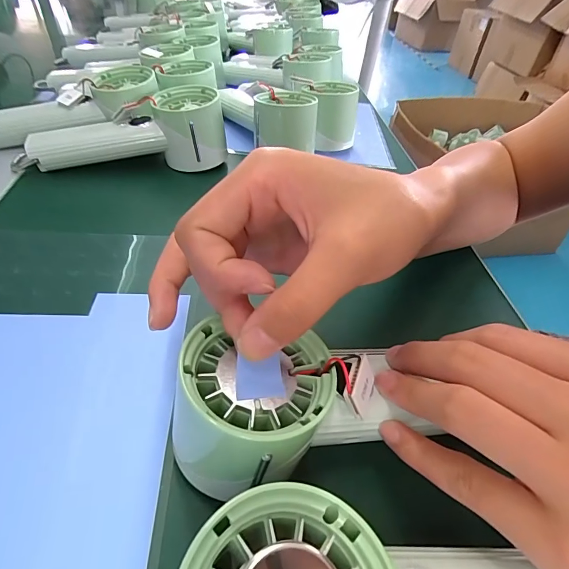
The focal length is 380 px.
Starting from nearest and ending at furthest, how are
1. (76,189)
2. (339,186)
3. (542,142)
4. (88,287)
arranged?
(339,186) < (88,287) < (542,142) < (76,189)

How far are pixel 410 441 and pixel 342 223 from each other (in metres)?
0.09

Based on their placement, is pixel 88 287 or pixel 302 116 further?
pixel 302 116

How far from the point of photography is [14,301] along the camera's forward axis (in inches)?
9.54

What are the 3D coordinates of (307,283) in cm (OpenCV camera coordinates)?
(0.8, 0.0, 14.1)

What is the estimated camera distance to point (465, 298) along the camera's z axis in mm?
312

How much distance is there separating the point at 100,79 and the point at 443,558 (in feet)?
1.50

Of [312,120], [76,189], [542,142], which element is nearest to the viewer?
[542,142]

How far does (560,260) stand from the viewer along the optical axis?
0.81m

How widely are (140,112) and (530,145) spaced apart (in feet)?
1.11

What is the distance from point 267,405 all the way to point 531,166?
28.9 centimetres

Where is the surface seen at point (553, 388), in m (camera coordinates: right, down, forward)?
(0.090, 0.035, 0.129)

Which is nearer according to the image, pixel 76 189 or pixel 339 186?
pixel 339 186

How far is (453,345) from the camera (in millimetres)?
150

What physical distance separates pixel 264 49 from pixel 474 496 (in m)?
0.71

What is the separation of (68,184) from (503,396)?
0.37 meters

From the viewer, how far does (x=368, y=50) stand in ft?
3.53

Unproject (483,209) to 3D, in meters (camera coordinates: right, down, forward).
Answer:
(0.140, -0.053, 0.270)

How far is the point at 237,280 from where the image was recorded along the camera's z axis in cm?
14.5

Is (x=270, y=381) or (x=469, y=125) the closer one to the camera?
(x=270, y=381)

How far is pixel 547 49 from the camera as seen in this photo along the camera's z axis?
6.742 feet

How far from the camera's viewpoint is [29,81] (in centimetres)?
114.0

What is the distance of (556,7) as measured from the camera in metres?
1.92
